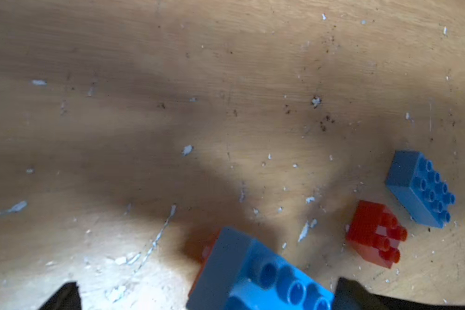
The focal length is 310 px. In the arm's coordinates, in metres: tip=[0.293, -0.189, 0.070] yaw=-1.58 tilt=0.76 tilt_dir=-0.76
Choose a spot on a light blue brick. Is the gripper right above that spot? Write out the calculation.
Light blue brick: at (259, 304)
Spot straight below the gripper: (131, 241)
Error right in the picture: about 0.027 m
Error up in the picture: about -0.010 m
Picture right, in the arm's axes = (cos(yaw), sin(yaw)) = (cos(-1.58), sin(-1.58)) = (-0.009, -1.000)
Picture up, in the arm's axes = (-sin(yaw), cos(yaw)) = (1.000, -0.009)
Move = error right * picture right + error up * picture up = 0.027 * (-0.009, -1.000) + (-0.010) * (1.000, -0.009) = (-0.010, -0.027) m
Goal = tip + move = (0.293, -0.189) + (-0.010, -0.027) = (0.283, -0.216) m
Distance to move = sqrt((-0.010)^2 + (-0.027)^2) = 0.029 m
Lined up (within 0.02 m)? 0.029 >= 0.02, so no
